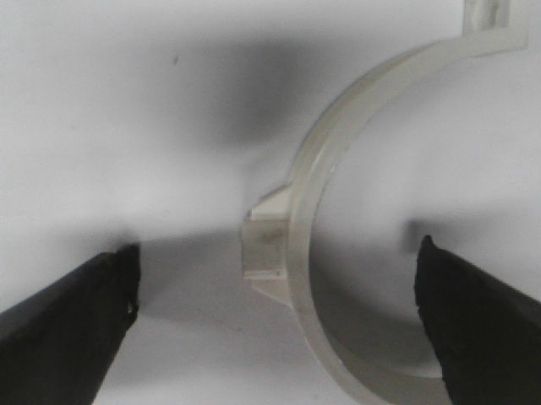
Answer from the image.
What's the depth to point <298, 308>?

The camera is 11.5 cm from point <298, 308>.

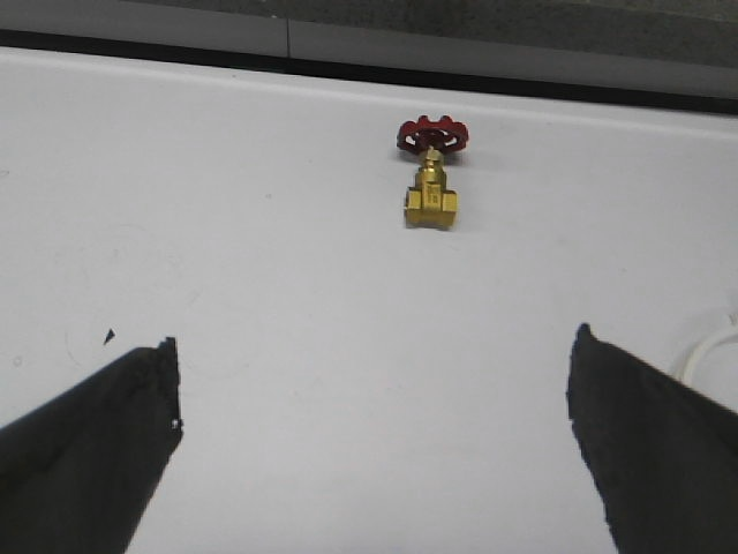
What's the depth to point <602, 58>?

The camera is 43.6 cm from point <602, 58>.

